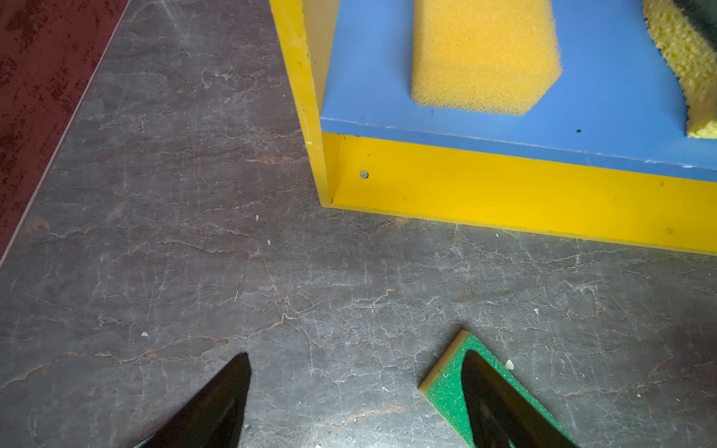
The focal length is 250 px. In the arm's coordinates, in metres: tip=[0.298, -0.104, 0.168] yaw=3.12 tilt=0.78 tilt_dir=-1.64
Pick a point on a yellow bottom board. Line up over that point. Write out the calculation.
Yellow bottom board: at (429, 182)
Where the gripper would land: (348, 329)
Gap right in the picture ~ 0.089 m
Gap up in the picture ~ 0.142 m
Picture right, in the arm's axes = (cos(yaw), sin(yaw)) = (cos(3.12), sin(3.12)) = (-1.000, 0.022)
Picture up, in the arm's axes = (-sin(yaw), cos(yaw)) = (-0.022, -1.000)
Move = gap right * picture right + gap up * picture up = 0.089 * (-1.000, 0.022) + 0.142 * (-0.022, -1.000) = (-0.092, -0.140) m
Goal = tip + move = (0.298, -0.104) + (-0.092, -0.140) = (0.206, -0.244) m
Distance to move = sqrt((-0.092)**2 + (-0.140)**2) = 0.168 m
Lined up before the move (within 0.02 m)? 0.168 >= 0.02, so no
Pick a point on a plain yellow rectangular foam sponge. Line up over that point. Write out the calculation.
Plain yellow rectangular foam sponge: at (486, 55)
Where the gripper would land: (348, 329)
Gap right in the picture ~ 0.063 m
Gap up in the picture ~ 0.128 m
Picture right, in the arm's axes = (cos(yaw), sin(yaw)) = (cos(3.12), sin(3.12)) = (-1.000, 0.022)
Picture up, in the arm's axes = (-sin(yaw), cos(yaw)) = (-0.022, -1.000)
Move = gap right * picture right + gap up * picture up = 0.063 * (-1.000, 0.022) + 0.128 * (-0.022, -1.000) = (-0.066, -0.127) m
Goal = tip + move = (0.298, -0.104) + (-0.066, -0.127) = (0.232, -0.231) m
Distance to move = sqrt((-0.066)**2 + (-0.127)**2) = 0.143 m
Lined up before the move (within 0.02 m)? 0.143 >= 0.02, so no
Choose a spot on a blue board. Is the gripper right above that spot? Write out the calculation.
Blue board: at (613, 97)
Where the gripper would land: (348, 329)
Gap right in the picture ~ 0.158 m
Gap up in the picture ~ 0.133 m
Picture right, in the arm's axes = (cos(yaw), sin(yaw)) = (cos(3.12), sin(3.12)) = (-1.000, 0.022)
Picture up, in the arm's axes = (-sin(yaw), cos(yaw)) = (-0.022, -1.000)
Move = gap right * picture right + gap up * picture up = 0.158 * (-1.000, 0.022) + 0.133 * (-0.022, -1.000) = (-0.161, -0.130) m
Goal = tip + move = (0.298, -0.104) + (-0.161, -0.130) = (0.137, -0.234) m
Distance to move = sqrt((-0.161)**2 + (-0.130)**2) = 0.207 m
Lined up (within 0.02 m)? 0.207 >= 0.02, so no
